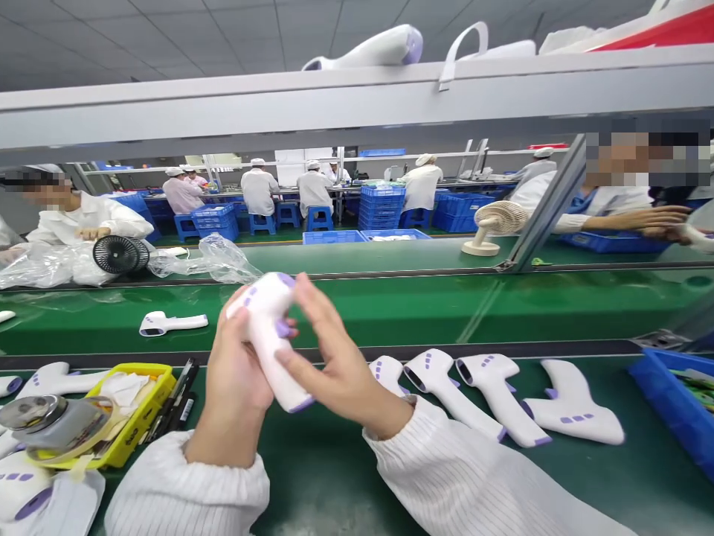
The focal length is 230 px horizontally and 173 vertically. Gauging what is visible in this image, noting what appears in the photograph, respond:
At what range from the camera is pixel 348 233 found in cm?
187.3

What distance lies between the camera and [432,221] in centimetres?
424.2

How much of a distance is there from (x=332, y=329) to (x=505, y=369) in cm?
37.0

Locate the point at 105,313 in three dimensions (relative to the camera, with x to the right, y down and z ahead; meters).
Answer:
(-1.605, 0.397, 1.162)

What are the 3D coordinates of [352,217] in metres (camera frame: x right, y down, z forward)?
(-0.109, -1.266, 4.566)

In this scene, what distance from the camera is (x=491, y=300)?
95.8 centimetres

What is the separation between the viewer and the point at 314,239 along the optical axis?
171.4 cm

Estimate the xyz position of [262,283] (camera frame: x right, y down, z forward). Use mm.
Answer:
(-86, 19, 200)

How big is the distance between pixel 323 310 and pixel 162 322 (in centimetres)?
50.0

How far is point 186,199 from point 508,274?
3.802 m

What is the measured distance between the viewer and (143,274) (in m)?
0.671

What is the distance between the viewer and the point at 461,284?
3.540 feet

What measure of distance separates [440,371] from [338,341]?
289 mm

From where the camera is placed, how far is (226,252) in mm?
635

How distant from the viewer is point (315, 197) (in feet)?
10.890

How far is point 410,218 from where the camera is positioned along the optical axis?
4116 millimetres
